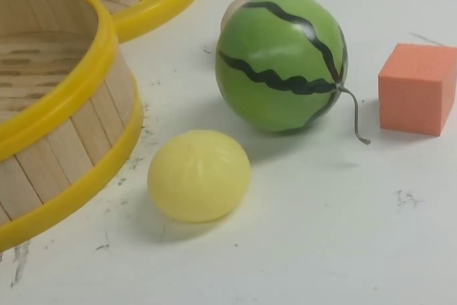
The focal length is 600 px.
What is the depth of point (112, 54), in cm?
36.1
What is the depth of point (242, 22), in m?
0.330
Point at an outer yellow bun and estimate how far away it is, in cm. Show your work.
Position in the image: (198, 177)
Endpoints: (148, 173), (249, 179)
Size in the image = sqrt((249 - 148)^2 + (179 - 173)^2) = 101 px
Physical size: about 5.4 cm
Distance from the camera = focal length * physical size / size in the image = 600 * 5.4 / 101 = 32.1 cm
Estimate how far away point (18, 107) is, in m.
0.403
